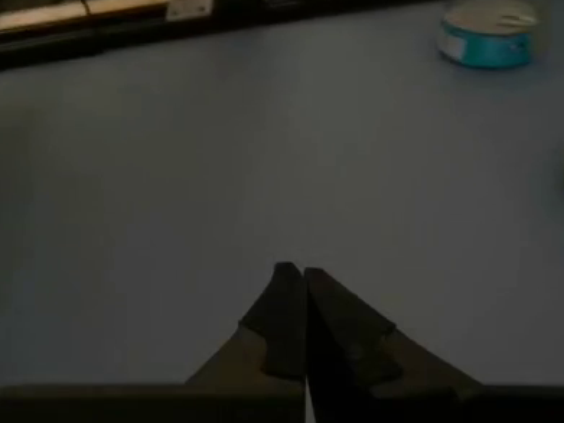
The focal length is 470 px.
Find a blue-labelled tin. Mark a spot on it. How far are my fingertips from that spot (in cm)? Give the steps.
Where the fingertips would meet: pixel (311, 292), depth: about 11.0 cm
Blue-labelled tin: pixel (488, 23), depth: about 39.5 cm
Forward = object depth - fingertip depth = 39.5 - 11.0 = 28.5 cm
Right of the fingertips: about 17.7 cm
Down from the fingertips: about -17.8 cm
Distance = sqrt(forward^2 + right^2 + down^2) = sqrt(28.5^2 + 17.7^2 + (-17.8)^2) = 38.0 cm
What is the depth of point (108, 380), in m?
0.234
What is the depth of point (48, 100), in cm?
46.3
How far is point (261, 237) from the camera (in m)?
0.292
